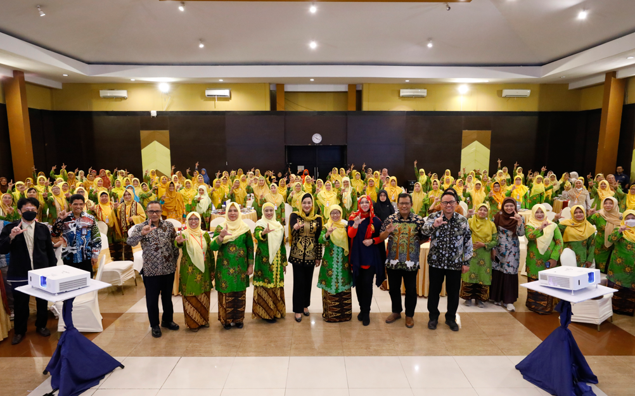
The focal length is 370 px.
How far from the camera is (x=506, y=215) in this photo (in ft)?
15.5

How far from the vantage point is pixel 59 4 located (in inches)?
342

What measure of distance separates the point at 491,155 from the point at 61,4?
1531 centimetres

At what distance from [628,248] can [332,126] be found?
11760mm

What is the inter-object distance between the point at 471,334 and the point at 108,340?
4.08 m

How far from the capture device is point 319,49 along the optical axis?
482 inches

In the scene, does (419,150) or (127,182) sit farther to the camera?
(419,150)

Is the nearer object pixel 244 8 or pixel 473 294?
pixel 473 294

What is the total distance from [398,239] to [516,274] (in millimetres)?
1788

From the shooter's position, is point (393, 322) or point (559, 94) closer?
point (393, 322)

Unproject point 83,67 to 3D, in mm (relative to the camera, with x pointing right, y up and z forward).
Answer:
(-8143, 4541, 12943)

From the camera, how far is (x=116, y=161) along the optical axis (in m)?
15.7

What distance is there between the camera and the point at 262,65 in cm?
1367

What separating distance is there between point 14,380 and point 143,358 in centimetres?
107

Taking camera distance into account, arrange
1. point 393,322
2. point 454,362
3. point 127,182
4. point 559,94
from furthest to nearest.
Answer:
1. point 559,94
2. point 127,182
3. point 393,322
4. point 454,362

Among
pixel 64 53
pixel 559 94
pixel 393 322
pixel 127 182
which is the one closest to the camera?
pixel 393 322

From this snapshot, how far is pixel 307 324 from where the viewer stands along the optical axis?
14.7 ft

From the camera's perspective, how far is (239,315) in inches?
172

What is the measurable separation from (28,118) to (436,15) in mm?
14146

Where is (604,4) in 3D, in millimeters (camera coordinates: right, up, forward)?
(6517, 4382, 8391)

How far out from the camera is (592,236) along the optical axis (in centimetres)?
492

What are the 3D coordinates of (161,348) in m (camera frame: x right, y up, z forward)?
(-1.66, -1.60, 3.96)

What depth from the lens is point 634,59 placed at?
10.6 m
